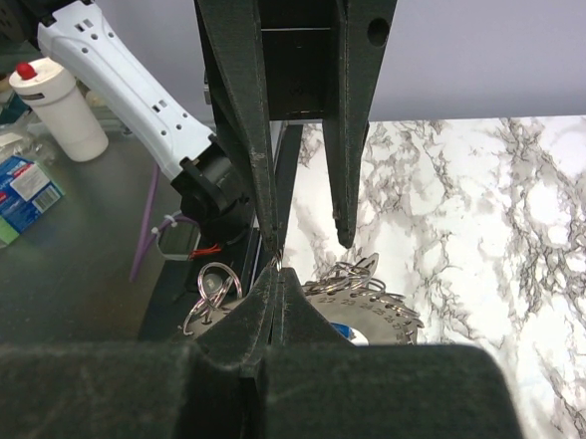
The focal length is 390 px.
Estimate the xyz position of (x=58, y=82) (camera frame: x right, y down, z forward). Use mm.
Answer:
(-363, -212, 604)

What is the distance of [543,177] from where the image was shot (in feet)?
1.82

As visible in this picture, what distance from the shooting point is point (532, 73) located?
626 millimetres

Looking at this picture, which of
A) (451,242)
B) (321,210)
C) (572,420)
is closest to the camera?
(572,420)

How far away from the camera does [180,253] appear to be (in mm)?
545

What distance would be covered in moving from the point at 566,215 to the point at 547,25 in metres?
0.29

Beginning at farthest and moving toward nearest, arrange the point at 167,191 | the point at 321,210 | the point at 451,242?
the point at 167,191 → the point at 321,210 → the point at 451,242

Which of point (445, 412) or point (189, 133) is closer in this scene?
point (445, 412)

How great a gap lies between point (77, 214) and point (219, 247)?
26.8 cm

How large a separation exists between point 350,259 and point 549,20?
459mm

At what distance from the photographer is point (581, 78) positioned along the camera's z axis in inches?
24.50

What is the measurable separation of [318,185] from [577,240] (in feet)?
1.14

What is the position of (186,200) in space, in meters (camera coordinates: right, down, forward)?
(-0.125, -0.022, 0.461)

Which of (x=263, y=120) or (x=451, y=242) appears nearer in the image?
(x=263, y=120)

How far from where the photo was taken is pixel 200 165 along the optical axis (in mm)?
439

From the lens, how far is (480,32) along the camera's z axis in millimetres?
589

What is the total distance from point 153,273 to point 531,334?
464mm

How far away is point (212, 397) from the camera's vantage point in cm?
4.5

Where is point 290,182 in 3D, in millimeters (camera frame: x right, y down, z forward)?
(-4, -57, 615)

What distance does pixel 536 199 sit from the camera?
1.739ft

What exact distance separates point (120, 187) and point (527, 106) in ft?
2.33

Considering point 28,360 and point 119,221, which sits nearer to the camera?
point 28,360

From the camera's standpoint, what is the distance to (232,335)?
0.08 meters
